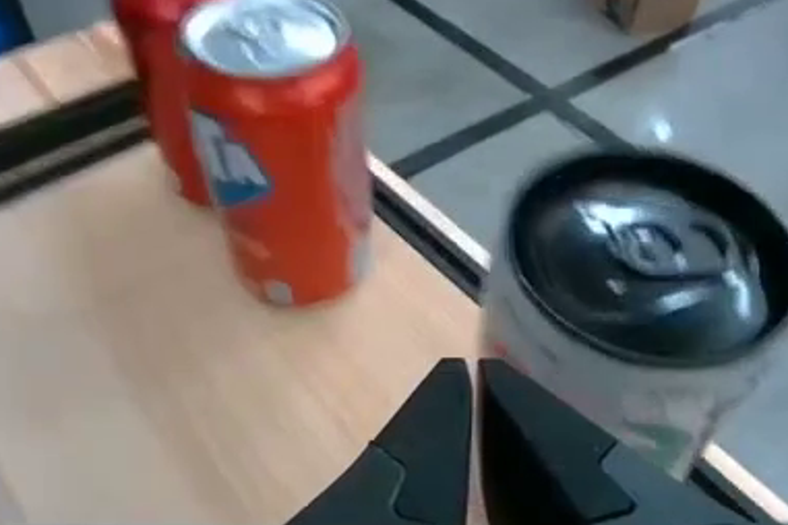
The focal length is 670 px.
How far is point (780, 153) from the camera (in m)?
1.75
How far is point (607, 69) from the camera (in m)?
1.98
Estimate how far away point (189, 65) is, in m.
0.22
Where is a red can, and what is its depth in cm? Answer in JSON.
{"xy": [274, 87], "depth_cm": 21.9}
